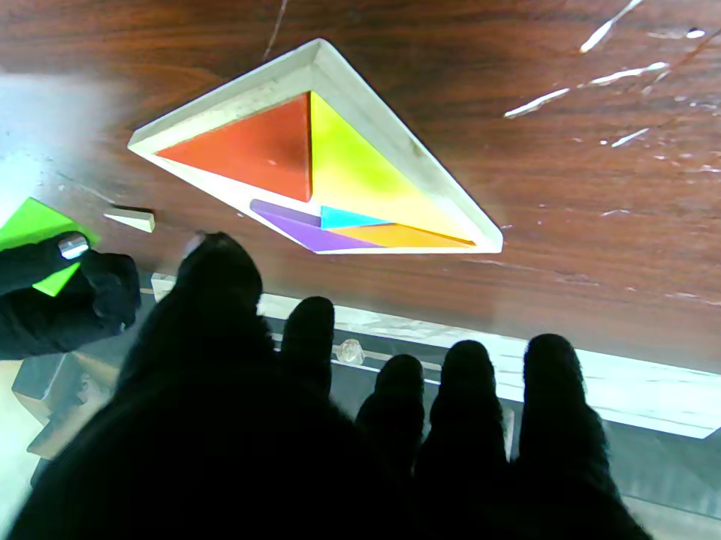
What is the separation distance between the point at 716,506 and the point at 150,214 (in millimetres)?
653

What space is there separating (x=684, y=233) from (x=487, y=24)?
6.01 inches

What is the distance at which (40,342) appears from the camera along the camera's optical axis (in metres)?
0.260

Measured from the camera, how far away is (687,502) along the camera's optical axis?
45.5cm

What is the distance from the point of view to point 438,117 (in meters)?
0.160

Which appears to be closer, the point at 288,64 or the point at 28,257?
the point at 288,64

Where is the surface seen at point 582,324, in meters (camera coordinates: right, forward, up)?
(0.197, 0.370, -0.048)

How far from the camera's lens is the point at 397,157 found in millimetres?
176

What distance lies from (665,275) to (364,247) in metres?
0.183

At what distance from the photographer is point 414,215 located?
221mm

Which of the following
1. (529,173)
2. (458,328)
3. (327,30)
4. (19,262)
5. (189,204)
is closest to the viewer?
(327,30)

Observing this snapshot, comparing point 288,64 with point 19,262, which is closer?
point 288,64

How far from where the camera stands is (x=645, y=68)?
0.120 meters

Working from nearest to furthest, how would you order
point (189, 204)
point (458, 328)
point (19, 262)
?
point (19, 262)
point (189, 204)
point (458, 328)

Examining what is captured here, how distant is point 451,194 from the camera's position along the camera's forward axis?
7.80 inches

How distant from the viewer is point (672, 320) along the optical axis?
0.310 meters

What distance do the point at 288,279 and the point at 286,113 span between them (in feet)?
1.056

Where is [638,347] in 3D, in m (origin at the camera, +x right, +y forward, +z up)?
(0.263, 0.393, -0.074)

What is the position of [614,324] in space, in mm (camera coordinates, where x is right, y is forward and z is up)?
(213, 348, -46)

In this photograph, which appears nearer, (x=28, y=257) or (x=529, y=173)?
(x=529, y=173)

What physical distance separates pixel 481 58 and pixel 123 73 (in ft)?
0.502

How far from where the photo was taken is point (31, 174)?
0.335 metres

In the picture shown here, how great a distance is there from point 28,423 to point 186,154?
748 mm
